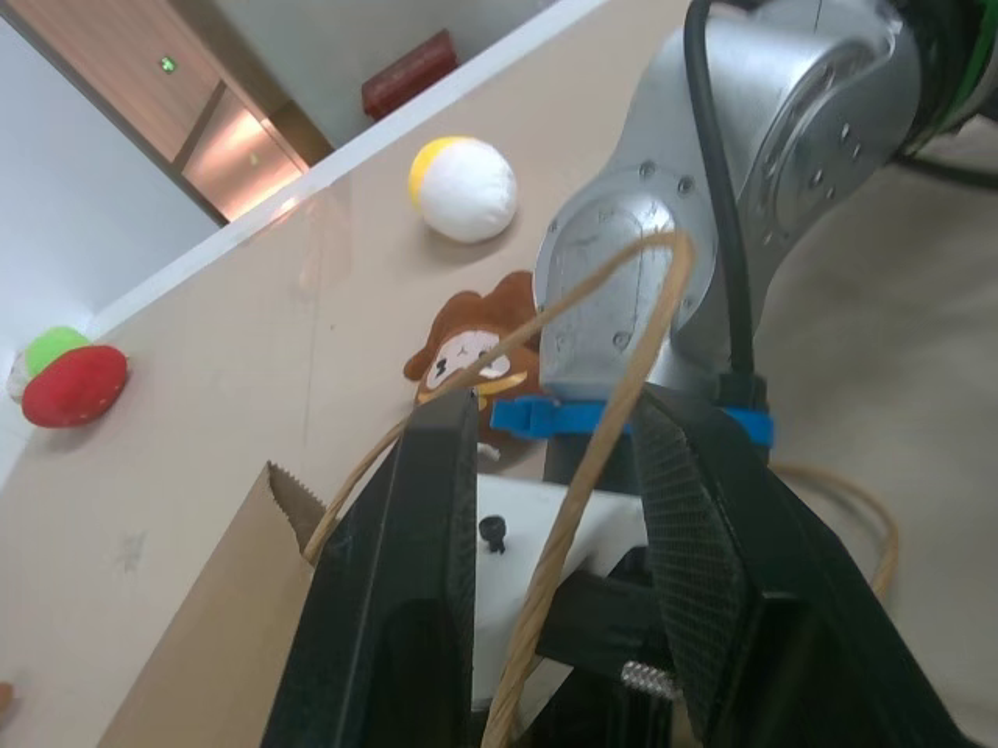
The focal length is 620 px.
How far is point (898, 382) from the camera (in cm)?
21.7
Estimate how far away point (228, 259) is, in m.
0.697
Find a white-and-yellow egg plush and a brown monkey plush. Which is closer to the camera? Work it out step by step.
White-and-yellow egg plush: pixel (462, 183), depth ≈ 41.1 cm
Brown monkey plush: pixel (473, 320), depth ≈ 32.3 cm
Depths: 32.3 < 41.1
Closer: brown monkey plush
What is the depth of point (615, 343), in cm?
16.3
